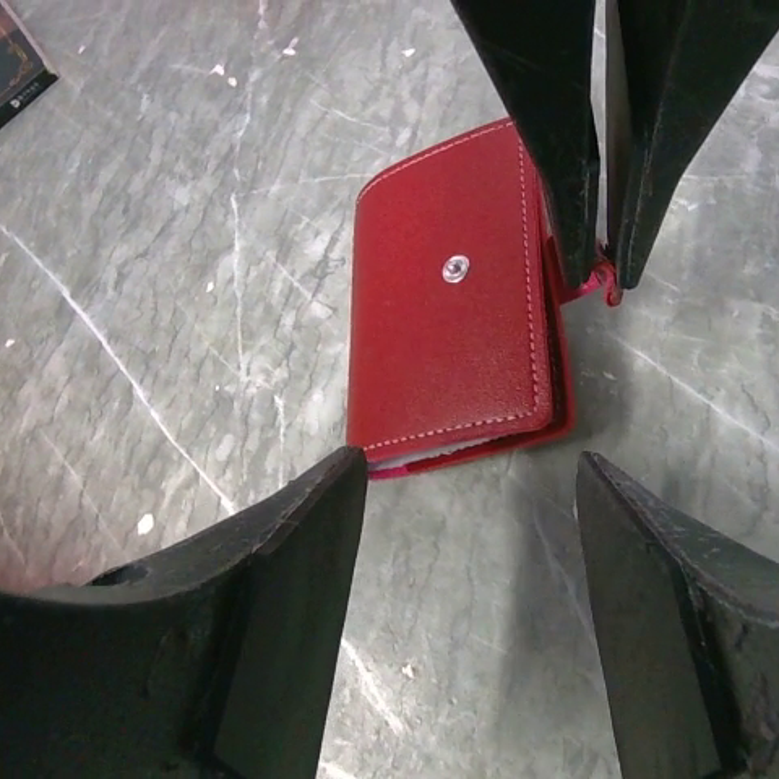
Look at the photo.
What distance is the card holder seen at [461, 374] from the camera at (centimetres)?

It's about 17.1 cm away.

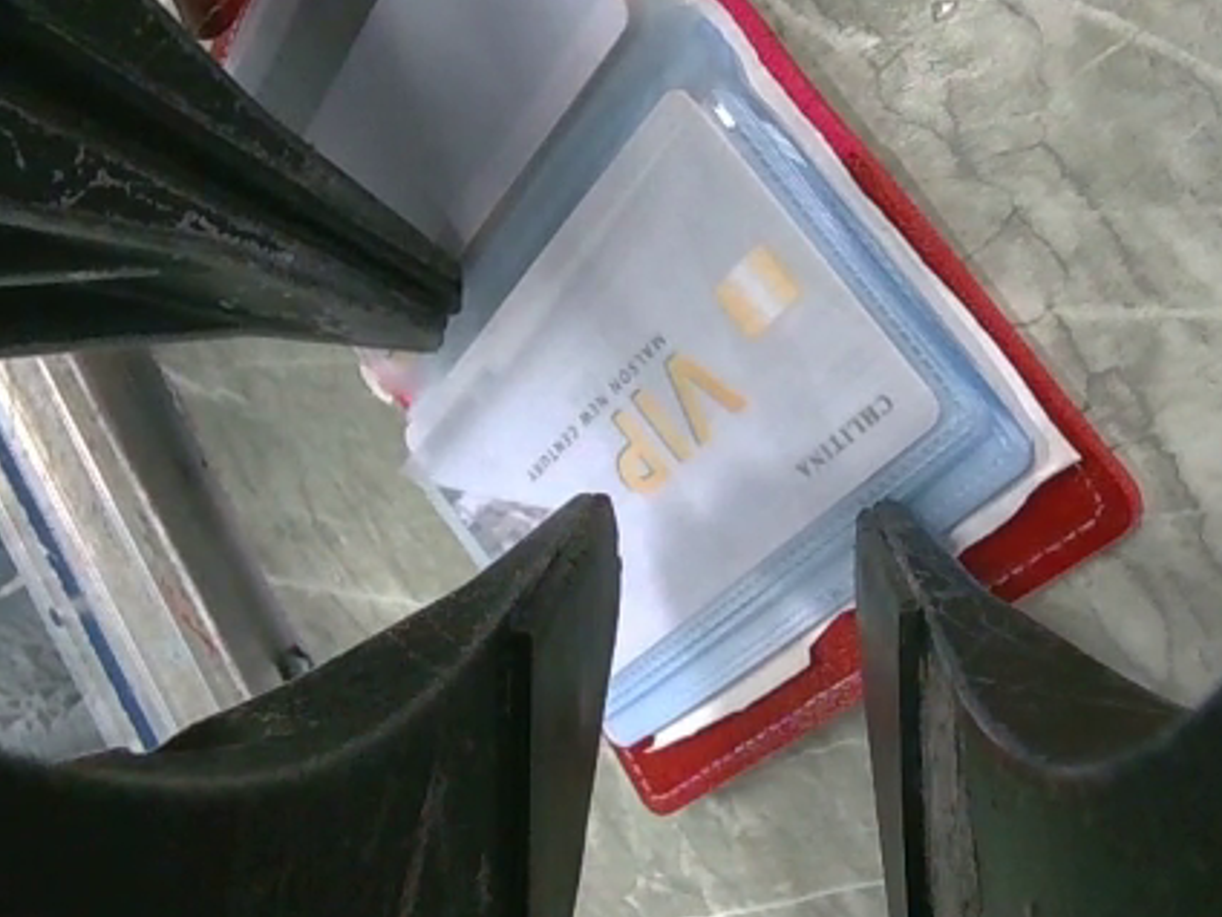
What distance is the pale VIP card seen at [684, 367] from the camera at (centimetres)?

It's about 15.7 cm away.

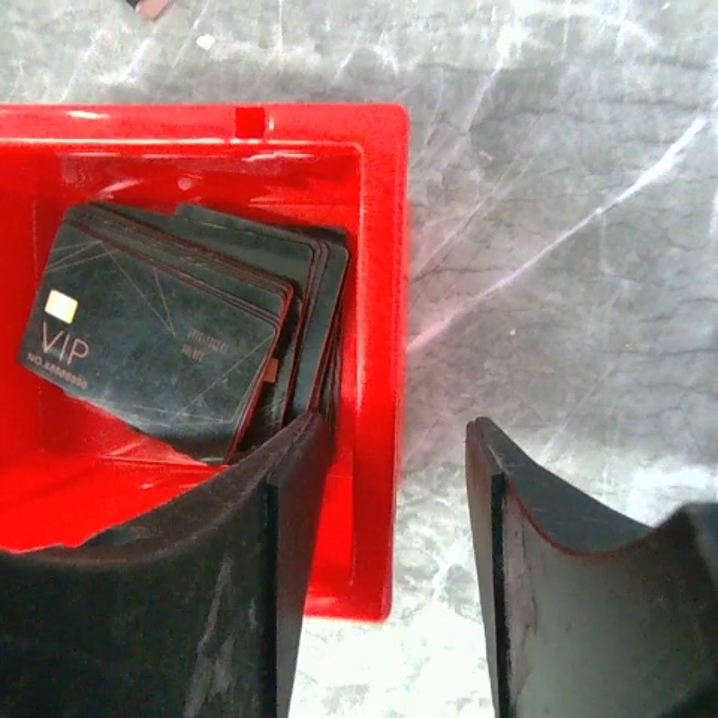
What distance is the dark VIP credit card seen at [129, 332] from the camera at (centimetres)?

It's about 20.0 cm away.

